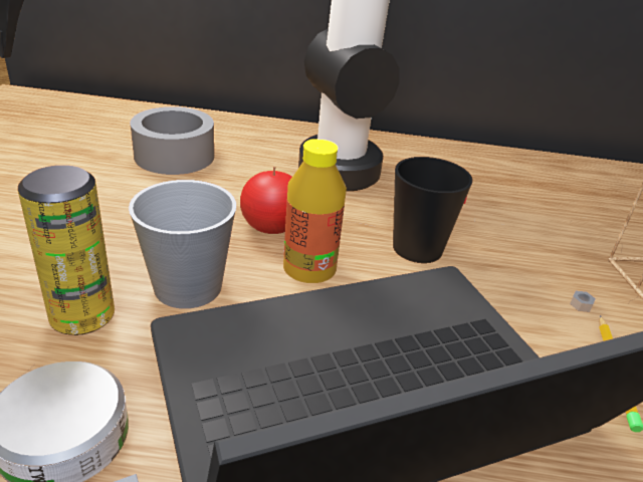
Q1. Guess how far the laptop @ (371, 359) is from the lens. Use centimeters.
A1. 46.9 centimeters.

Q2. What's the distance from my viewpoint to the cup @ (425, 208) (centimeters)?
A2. 56.2 centimeters.

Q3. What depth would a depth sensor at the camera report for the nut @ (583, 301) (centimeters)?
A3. 56.0 centimeters.

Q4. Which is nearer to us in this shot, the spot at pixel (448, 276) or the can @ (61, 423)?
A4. The can @ (61, 423).

